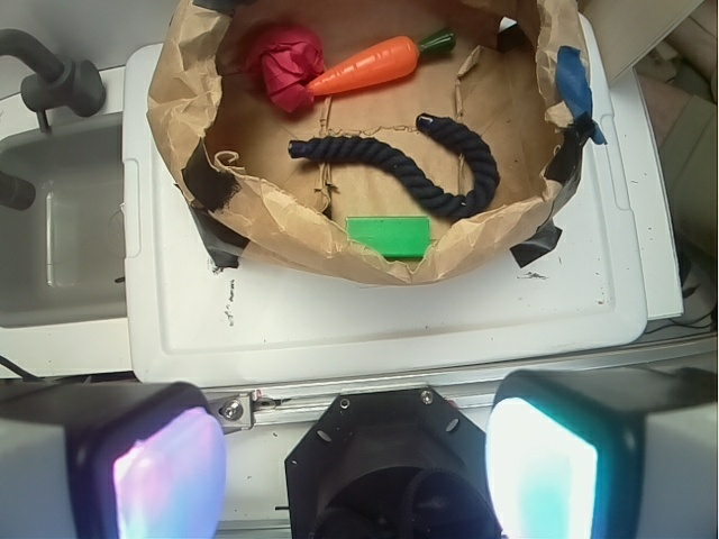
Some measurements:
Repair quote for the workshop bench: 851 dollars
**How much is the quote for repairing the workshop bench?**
851 dollars

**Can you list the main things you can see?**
Paper bag, carrot, rope, green block, crumpled red item, sink, faucet

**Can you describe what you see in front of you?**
I see an open brown paper bag with its rim rolled down, resting on a white plastic surface next to a grey sink. Inside it are a plastic carrot, a crumpled red item, a dark blue rope and a green block. Parts of my gripper show at the bottom of the view, with glowing pads on both sides.

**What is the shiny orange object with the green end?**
A toy carrot

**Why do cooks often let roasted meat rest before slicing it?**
Resting helps the meat hold on to its juices when it is cut.

**Depth to the sink seen at (55, 225), please.**
0.350 m

